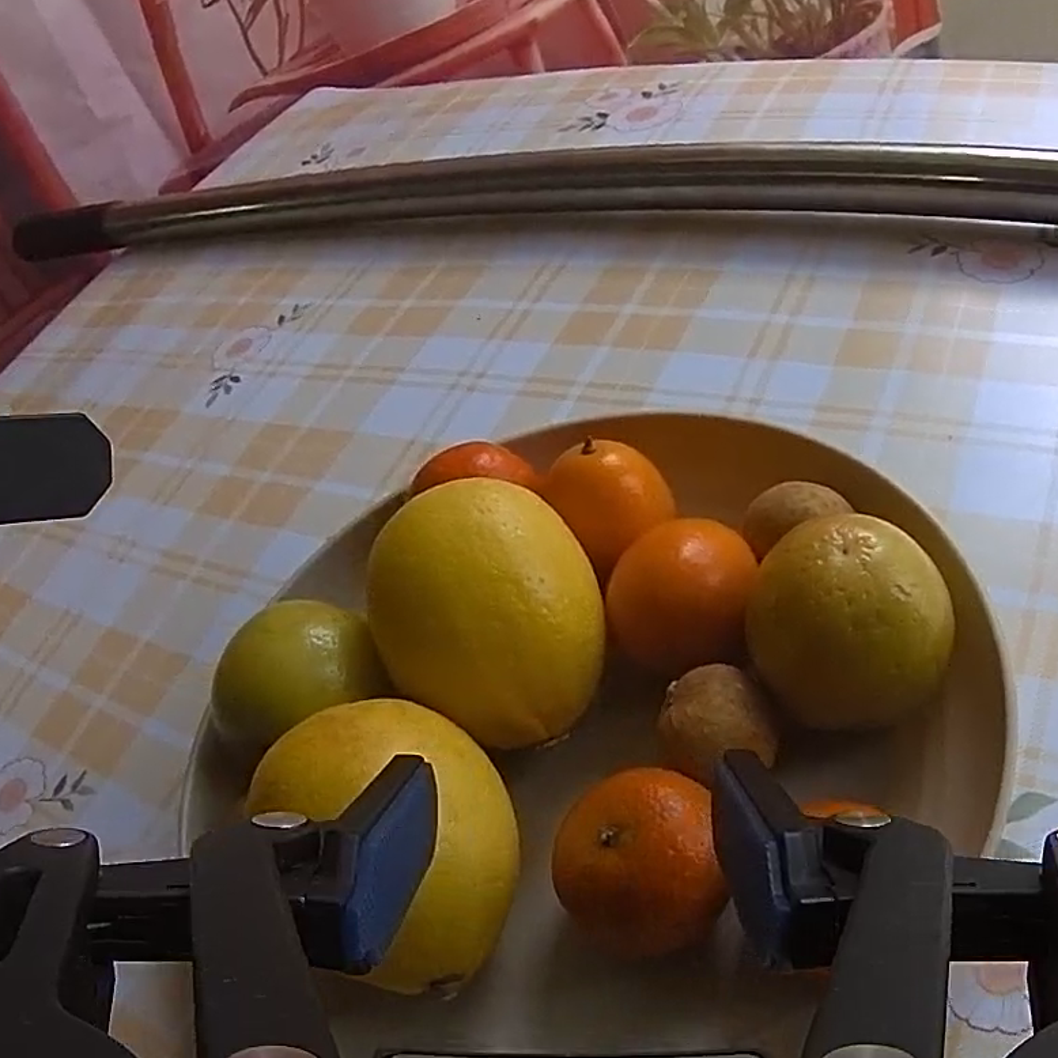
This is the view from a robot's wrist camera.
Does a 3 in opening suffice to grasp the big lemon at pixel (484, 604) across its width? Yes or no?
Yes.
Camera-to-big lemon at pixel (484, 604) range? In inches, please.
8.6 in.
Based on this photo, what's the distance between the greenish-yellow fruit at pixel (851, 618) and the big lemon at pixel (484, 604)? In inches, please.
3.0 in.
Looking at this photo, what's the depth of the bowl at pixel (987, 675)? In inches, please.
7.9 in.
